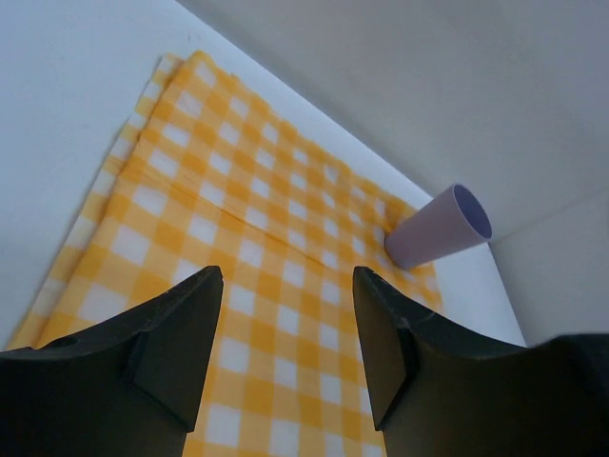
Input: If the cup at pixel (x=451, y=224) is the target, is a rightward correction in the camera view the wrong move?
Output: no
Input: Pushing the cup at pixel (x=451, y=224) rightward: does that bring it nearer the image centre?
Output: no
